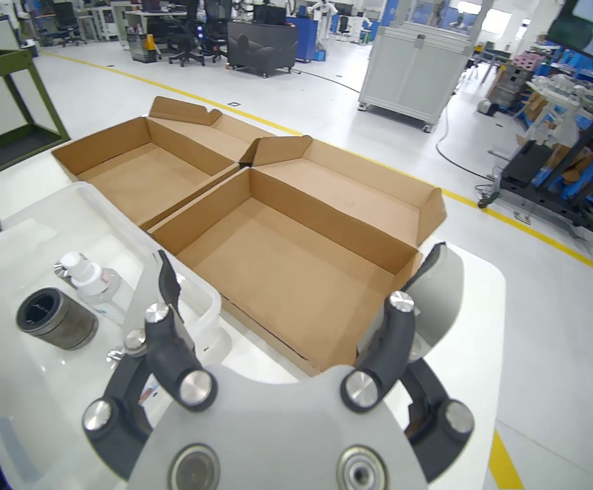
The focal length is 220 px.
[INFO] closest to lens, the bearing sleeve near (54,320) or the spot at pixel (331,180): the bearing sleeve near (54,320)
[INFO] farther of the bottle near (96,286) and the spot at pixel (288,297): the spot at pixel (288,297)
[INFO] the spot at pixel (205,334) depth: 22.1 cm
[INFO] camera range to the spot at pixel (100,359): 25.5 cm
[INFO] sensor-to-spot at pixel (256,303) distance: 31.4 cm
